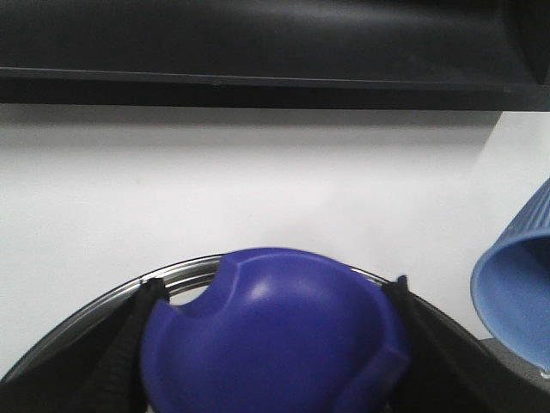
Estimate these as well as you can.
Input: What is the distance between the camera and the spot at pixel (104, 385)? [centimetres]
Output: 7 cm from the camera.
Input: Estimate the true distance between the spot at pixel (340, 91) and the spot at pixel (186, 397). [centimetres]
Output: Estimated: 28 cm.
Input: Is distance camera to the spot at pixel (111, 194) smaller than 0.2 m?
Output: nope
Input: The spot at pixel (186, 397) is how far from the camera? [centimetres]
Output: Depth: 9 cm.
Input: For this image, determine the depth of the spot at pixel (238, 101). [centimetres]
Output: It's roughly 31 cm from the lens.
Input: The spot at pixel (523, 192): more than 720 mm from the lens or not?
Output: nope
